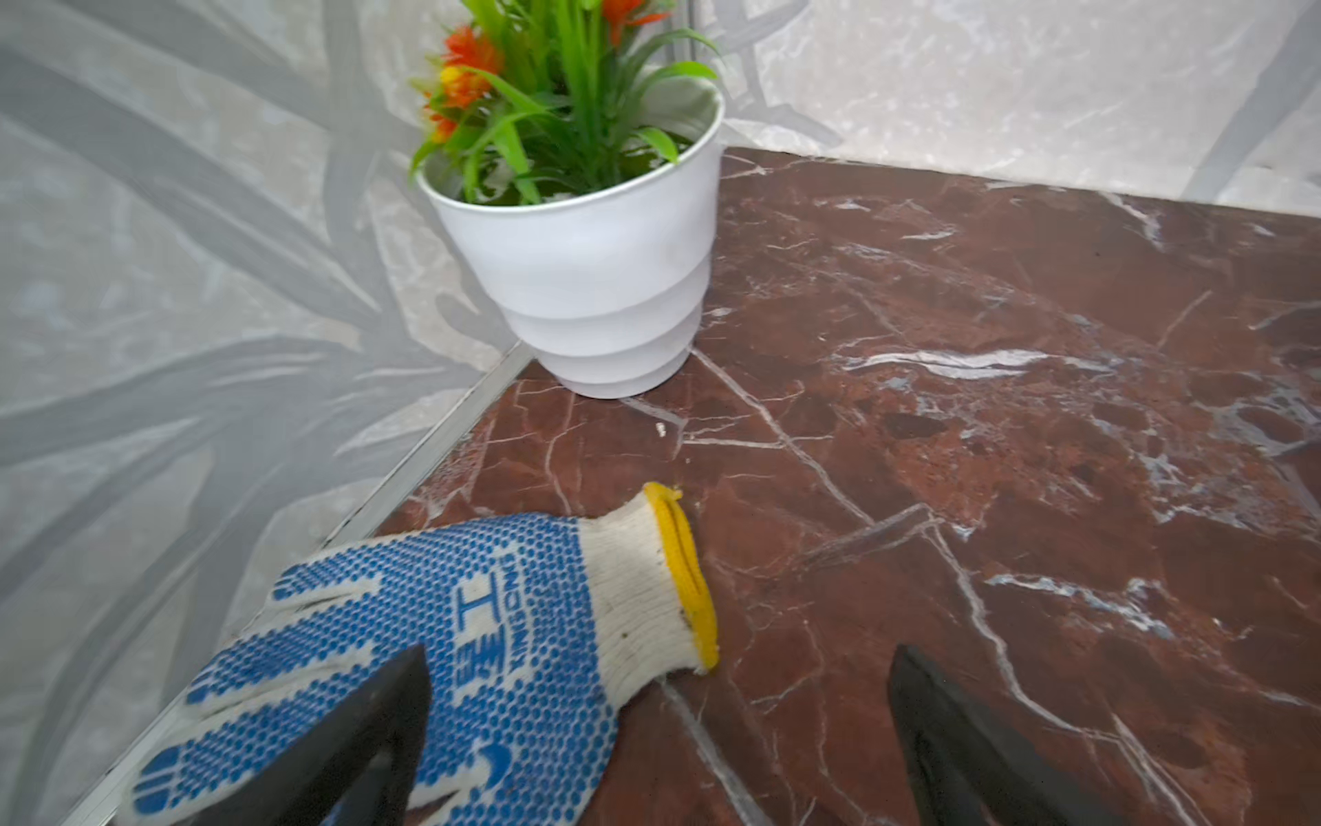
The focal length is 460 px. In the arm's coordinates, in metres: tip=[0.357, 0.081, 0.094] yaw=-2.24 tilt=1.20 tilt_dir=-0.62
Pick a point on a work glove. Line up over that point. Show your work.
Work glove: at (552, 612)
Spot straight below the gripper: (686, 750)
Offset right in the image ≈ -0.050 m
Offset up in the image ≈ 0.042 m
Image right, in the arm's axes = (cos(yaw), sin(yaw)) = (cos(-2.24), sin(-2.24)) = (-0.620, -0.784)
Image up, in the arm's axes = (-sin(yaw), cos(yaw)) = (0.784, -0.620)
Move = offset right × image right + offset up × image up = -0.050 × (-0.620, -0.784) + 0.042 × (0.784, -0.620) = (0.064, 0.013) m
Target = tip + move = (0.357, 0.081) + (0.064, 0.013) = (0.421, 0.094) m
Distance to move = √(0.064² + 0.013²) = 0.065 m
Already lined up (within 0.02 m)? 0.065 ≥ 0.02, so no
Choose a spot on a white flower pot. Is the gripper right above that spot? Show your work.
White flower pot: at (594, 268)
Spot straight below the gripper: (686, 750)
Offset right in the image ≈ -0.022 m
Offset up in the image ≈ 0.129 m
Image right, in the arm's axes = (cos(yaw), sin(yaw)) = (cos(-2.24), sin(-2.24)) = (-0.620, -0.784)
Image up, in the arm's axes = (-sin(yaw), cos(yaw)) = (0.784, -0.620)
Move = offset right × image right + offset up × image up = -0.022 × (-0.620, -0.784) + 0.129 × (0.784, -0.620) = (0.115, -0.063) m
Target = tip + move = (0.357, 0.081) + (0.115, -0.063) = (0.472, 0.018) m
Distance to move = √(0.115² + (-0.063)²) = 0.131 m
Lined up (within 0.02 m)? 0.131 ≥ 0.02, so no
